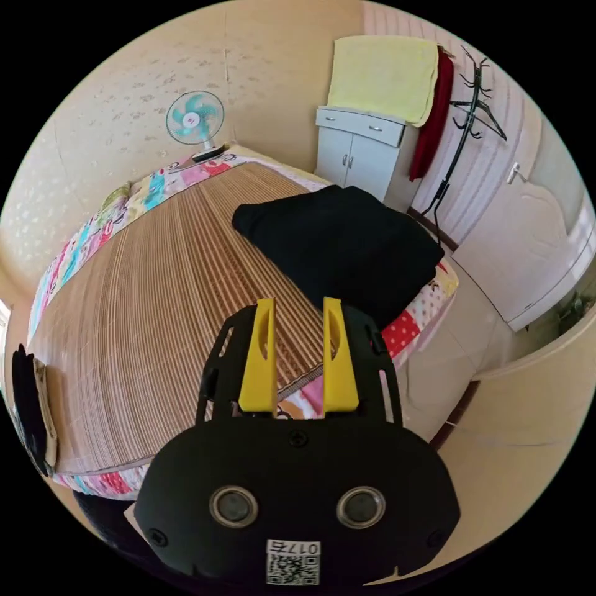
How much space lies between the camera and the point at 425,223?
1436 mm

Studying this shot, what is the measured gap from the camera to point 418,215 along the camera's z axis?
1.43 m

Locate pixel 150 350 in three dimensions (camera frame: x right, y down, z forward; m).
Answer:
(-0.289, 0.088, 0.258)

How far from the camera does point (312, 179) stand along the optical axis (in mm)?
485

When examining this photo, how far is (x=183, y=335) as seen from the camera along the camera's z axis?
0.890ft

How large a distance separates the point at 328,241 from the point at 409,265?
146mm

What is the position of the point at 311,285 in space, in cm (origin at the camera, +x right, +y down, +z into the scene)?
(2.0, -2.9, 26.2)

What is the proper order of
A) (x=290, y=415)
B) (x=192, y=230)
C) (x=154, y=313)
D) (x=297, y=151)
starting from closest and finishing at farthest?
(x=290, y=415)
(x=154, y=313)
(x=192, y=230)
(x=297, y=151)

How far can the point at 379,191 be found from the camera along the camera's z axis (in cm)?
117.4

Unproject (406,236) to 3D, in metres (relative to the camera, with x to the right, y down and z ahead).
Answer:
(0.196, -0.124, 0.266)

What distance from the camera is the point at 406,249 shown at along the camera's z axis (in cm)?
26.1

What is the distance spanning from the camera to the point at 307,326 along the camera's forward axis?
269mm

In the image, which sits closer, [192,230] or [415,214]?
[192,230]

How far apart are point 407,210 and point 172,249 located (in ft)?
6.94

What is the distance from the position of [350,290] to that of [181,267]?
36.5cm

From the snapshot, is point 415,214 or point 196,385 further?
point 415,214

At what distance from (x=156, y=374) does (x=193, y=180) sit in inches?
32.08

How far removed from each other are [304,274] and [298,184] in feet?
1.26

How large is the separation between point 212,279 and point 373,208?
355 millimetres

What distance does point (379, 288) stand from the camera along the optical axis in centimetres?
24.7

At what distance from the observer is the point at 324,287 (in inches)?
9.97

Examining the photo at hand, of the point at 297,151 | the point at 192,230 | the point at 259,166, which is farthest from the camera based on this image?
the point at 297,151

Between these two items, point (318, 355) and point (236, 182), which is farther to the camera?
point (236, 182)
